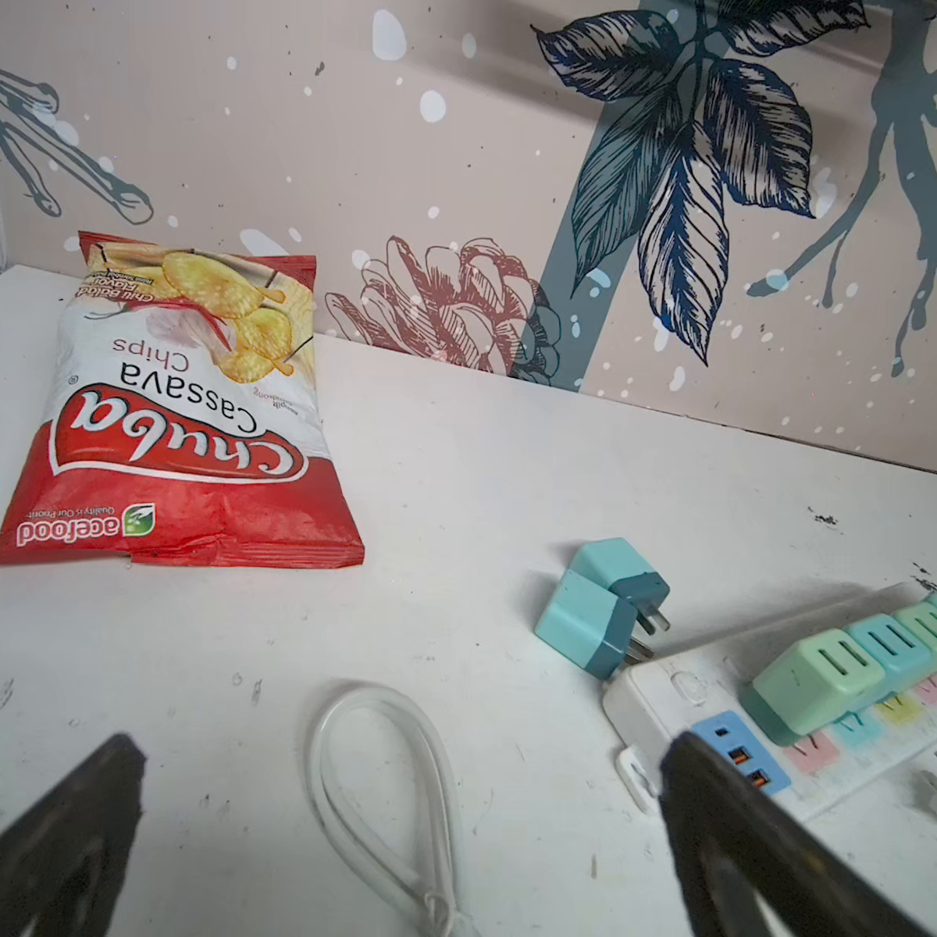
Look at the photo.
Must the end effector translate rightward to align with the power strip @ (670,694)?
A. Yes
B. No
Answer:
A.
What's the forward offset of the power strip @ (670,694) from the fingertips along the tool axis?
A. 0.12 m
B. 0.24 m
C. 0.03 m
D. 0.06 m
Answer:
A.
